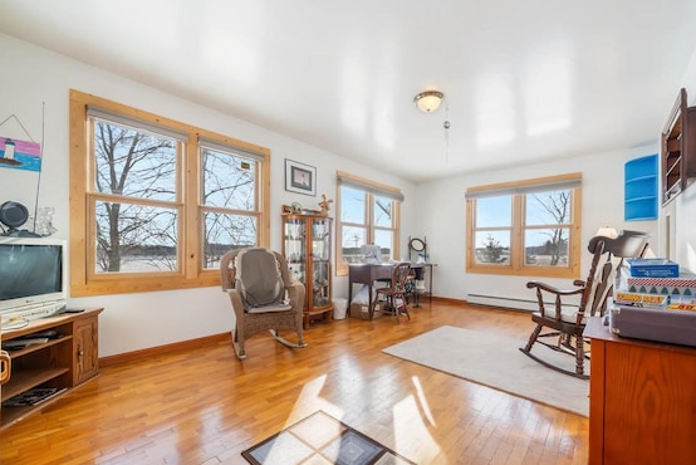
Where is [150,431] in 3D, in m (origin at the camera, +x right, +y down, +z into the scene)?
(-1.12, 1.14, 1.65)

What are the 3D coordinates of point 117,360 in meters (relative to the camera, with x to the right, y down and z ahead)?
(-2.01, 1.13, 2.58)

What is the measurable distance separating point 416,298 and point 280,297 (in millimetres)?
3046

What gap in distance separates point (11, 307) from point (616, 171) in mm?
6524

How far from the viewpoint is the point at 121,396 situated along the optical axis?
2.04 metres

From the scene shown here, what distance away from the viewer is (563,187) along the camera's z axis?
4429 mm

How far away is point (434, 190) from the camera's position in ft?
19.7

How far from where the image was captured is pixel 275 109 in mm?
3237

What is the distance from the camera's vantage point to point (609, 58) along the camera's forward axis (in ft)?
7.13

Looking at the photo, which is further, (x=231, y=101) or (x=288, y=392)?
(x=231, y=101)

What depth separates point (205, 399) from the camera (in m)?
2.00

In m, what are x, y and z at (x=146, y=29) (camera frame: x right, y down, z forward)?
(-1.38, -1.39, 2.13)

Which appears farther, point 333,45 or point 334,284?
point 334,284

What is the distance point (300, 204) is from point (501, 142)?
290 centimetres

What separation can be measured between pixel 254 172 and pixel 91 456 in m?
2.93

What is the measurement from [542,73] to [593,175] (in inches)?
111

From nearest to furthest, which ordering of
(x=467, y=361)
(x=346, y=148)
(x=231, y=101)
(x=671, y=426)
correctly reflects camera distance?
(x=671, y=426)
(x=467, y=361)
(x=231, y=101)
(x=346, y=148)

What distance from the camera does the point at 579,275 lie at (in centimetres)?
426

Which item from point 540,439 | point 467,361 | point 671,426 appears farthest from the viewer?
point 467,361

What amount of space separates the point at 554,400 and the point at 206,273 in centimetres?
333

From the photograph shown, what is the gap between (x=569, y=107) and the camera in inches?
115

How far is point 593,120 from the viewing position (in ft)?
10.4

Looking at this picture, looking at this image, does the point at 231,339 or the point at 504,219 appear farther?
the point at 504,219
